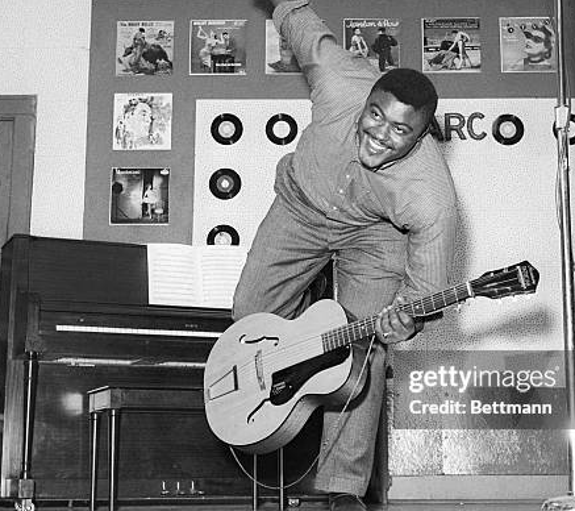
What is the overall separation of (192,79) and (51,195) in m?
0.96

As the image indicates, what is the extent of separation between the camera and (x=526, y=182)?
5.09 meters

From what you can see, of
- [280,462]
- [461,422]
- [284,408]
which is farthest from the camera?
[461,422]

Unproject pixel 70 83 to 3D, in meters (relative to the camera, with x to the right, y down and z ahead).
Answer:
(-1.15, -0.91, 5.26)

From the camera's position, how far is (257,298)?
3.29 metres

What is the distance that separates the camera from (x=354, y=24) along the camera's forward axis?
5.22 meters

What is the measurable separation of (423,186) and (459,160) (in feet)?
8.15

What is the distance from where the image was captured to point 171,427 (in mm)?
3956

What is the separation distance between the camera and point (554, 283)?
4.98 metres

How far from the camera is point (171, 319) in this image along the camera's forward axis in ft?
13.3

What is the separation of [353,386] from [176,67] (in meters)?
2.76

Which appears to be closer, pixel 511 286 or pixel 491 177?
pixel 511 286

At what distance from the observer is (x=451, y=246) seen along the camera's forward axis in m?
2.72

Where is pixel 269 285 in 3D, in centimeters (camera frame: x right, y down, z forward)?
(-6, 10, 326)

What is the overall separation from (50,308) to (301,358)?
4.23ft

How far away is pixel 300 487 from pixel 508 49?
2.59 metres

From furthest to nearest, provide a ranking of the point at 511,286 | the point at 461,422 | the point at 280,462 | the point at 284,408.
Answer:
the point at 461,422 > the point at 280,462 > the point at 284,408 > the point at 511,286

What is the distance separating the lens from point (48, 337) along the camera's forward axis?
383 cm

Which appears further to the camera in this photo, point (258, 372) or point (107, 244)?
point (107, 244)

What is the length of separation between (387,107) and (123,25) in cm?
301

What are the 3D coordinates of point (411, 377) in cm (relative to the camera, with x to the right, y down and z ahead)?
(63, 62, 494)

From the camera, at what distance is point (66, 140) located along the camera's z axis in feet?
17.1

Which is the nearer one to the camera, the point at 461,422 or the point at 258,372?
the point at 258,372
